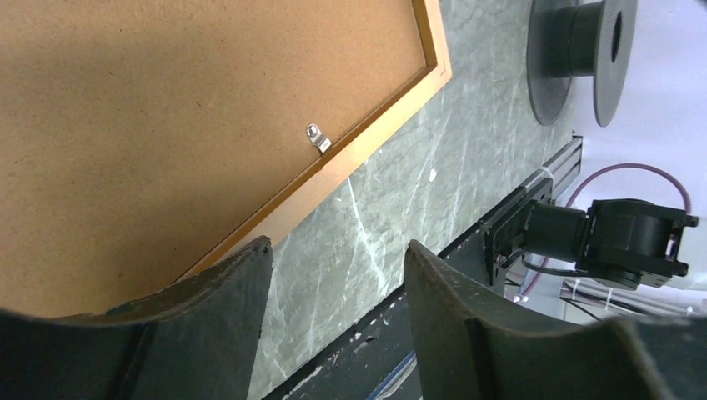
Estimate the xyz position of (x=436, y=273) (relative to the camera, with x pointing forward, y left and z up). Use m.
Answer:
(0.102, -0.024, -0.020)

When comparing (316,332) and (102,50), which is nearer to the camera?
(102,50)

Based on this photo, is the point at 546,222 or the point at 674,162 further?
the point at 674,162

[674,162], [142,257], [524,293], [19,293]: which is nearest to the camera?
[19,293]

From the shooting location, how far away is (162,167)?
0.422 feet

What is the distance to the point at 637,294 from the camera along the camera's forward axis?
64.1 centimetres

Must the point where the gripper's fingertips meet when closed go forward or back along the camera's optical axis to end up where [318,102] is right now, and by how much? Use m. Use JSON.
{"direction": "forward", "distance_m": 0.026}

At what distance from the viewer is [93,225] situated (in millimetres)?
116

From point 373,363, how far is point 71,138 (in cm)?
23.3

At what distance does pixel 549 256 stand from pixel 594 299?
0.374m

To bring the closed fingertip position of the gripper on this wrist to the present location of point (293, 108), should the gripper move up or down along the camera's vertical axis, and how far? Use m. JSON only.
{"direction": "up", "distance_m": 0.060}

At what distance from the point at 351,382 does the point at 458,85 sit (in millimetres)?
240

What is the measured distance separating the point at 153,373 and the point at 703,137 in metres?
0.703

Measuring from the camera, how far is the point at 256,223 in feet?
0.503

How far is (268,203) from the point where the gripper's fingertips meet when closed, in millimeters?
39

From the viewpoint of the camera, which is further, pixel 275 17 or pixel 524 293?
pixel 524 293

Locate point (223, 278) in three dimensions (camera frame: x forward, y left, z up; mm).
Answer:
(97, 35, -21)

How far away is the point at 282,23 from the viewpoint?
0.153 m

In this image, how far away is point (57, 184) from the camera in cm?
10.8

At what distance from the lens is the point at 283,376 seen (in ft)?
0.669

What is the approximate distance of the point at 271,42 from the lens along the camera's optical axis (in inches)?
5.96

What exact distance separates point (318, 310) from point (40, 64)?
16.9 cm

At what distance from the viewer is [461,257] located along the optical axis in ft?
1.136

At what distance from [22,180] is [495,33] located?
0.348 m

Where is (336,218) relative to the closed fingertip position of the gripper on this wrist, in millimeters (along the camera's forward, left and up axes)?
(64, 3, 8)

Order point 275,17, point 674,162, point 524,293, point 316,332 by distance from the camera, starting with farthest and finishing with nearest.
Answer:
point 674,162 → point 524,293 → point 316,332 → point 275,17

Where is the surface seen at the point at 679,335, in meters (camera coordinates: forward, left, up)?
(0.033, -0.030, -0.012)
